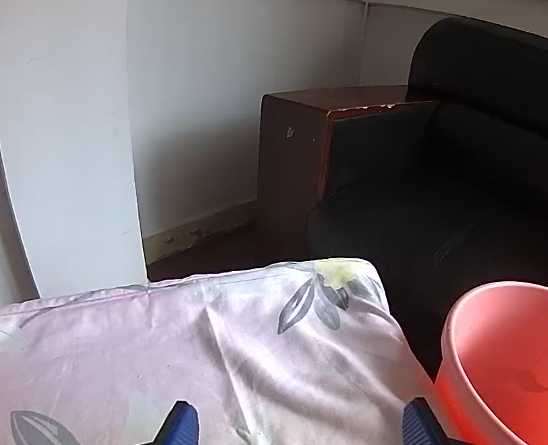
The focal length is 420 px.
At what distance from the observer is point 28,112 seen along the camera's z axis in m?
0.654

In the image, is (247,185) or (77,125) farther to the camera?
(247,185)

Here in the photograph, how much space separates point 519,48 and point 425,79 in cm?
30.0

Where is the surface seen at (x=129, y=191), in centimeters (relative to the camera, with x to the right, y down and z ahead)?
(-31.5, -7.7, 87.5)

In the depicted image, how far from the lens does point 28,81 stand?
62.9 cm

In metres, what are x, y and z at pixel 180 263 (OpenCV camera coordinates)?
(-0.285, 0.121, 1.245)

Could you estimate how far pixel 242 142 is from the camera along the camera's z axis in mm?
1352

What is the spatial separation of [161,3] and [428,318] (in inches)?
38.19

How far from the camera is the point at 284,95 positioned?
0.862 metres

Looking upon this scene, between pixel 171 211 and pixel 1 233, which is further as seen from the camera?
pixel 171 211

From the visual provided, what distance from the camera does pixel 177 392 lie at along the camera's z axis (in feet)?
0.893

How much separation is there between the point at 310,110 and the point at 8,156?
0.579 metres

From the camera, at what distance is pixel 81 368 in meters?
0.283

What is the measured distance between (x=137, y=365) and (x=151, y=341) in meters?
0.026

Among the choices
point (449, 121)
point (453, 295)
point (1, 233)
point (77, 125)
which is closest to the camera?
point (453, 295)

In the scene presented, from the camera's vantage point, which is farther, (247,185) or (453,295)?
(247,185)

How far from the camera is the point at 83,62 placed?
2.255 ft

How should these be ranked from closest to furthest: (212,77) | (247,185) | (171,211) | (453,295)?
(453,295) < (212,77) < (171,211) < (247,185)

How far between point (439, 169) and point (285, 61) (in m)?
0.617

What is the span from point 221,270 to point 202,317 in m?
0.901

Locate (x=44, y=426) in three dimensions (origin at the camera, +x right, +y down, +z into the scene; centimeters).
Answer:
(-16.5, 13.3, 23.3)

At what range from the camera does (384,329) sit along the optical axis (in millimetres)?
325

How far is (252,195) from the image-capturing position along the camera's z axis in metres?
1.480
